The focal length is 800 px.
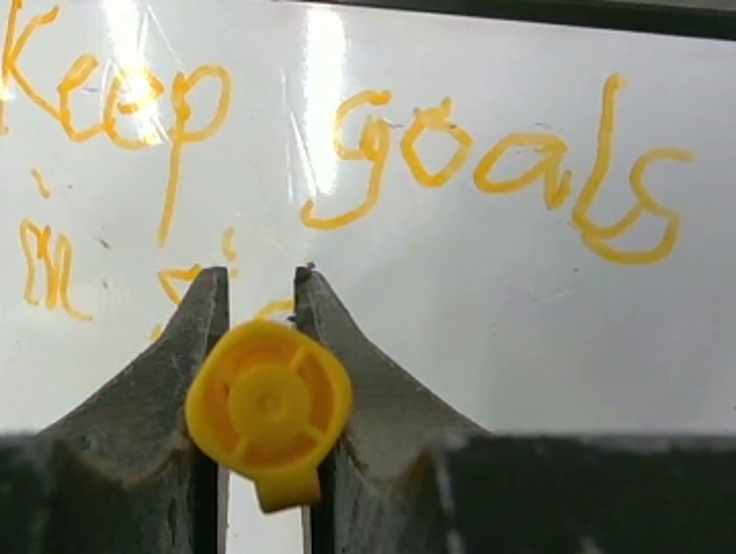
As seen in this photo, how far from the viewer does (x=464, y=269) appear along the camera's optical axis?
19.7cm

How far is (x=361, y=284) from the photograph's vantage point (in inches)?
8.20

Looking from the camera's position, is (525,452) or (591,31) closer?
(525,452)

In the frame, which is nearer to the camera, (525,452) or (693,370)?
(525,452)

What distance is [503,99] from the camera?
180 mm

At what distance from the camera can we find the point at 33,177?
237mm

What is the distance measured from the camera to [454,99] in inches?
7.24

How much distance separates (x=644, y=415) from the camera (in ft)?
0.634

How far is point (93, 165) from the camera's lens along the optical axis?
0.745ft

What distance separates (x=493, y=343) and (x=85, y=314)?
5.04 inches

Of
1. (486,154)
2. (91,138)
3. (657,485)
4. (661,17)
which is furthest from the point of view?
(91,138)

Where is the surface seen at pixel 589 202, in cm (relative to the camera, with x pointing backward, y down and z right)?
(-18.2, -1.7, 4.8)

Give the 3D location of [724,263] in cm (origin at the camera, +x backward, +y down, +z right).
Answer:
(-17.6, -0.3, 7.4)

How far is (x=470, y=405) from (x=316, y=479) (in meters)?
0.130

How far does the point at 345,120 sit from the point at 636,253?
7.3 cm

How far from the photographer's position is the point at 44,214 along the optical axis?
0.241 m

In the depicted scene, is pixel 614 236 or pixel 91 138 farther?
pixel 91 138

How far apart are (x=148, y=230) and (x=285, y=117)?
0.190 feet

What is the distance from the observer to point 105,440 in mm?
76

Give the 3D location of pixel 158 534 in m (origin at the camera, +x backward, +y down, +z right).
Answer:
(-0.051, 0.016, -0.013)

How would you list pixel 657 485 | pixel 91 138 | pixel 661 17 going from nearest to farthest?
pixel 657 485, pixel 661 17, pixel 91 138

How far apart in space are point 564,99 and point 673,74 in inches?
0.85

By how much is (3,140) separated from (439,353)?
148 mm
